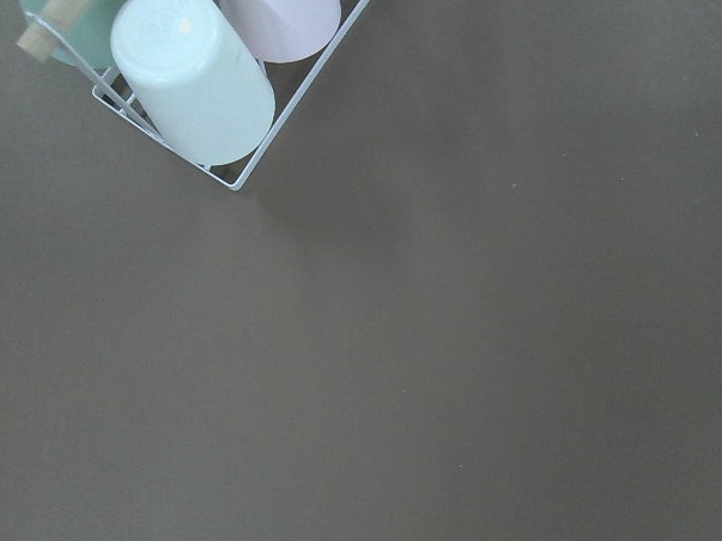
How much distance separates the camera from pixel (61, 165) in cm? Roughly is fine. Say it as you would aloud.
Forty-three centimetres
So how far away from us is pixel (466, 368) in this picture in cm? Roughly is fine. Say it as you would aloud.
Forty-two centimetres
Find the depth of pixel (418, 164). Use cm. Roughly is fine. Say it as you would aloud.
Forty-three centimetres
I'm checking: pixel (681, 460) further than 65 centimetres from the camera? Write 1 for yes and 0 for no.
0
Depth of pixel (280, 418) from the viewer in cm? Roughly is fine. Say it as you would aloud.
Forty-two centimetres
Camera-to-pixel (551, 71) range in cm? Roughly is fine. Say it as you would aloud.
Forty-four centimetres
